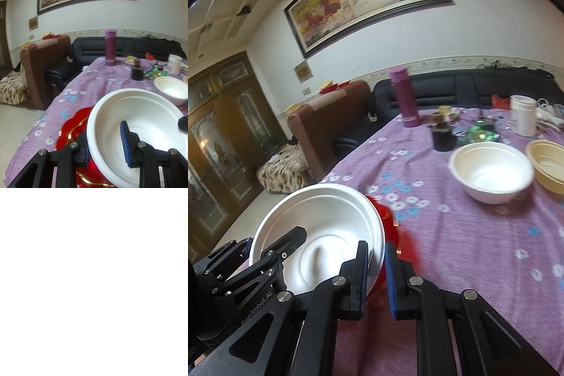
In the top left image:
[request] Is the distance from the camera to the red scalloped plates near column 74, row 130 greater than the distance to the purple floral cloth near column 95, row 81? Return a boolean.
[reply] False
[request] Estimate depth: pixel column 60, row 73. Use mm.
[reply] 1276 millimetres.
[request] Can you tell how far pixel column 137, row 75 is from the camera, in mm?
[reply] 439 millimetres.
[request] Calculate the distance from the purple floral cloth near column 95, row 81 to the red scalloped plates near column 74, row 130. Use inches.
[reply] 10.3 inches.
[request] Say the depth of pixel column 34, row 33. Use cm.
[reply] 185.4 centimetres.
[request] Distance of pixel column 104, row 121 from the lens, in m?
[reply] 0.117 metres.
